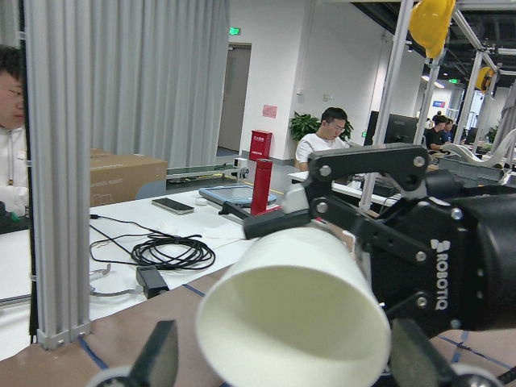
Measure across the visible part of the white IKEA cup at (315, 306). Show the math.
Real size ≈ 7.8 cm
Edges: (200, 306), (379, 306)
Size in pixels = 379 − 200 = 179 px
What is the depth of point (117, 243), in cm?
106.6
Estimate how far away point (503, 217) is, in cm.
19.3
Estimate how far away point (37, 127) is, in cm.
43.9
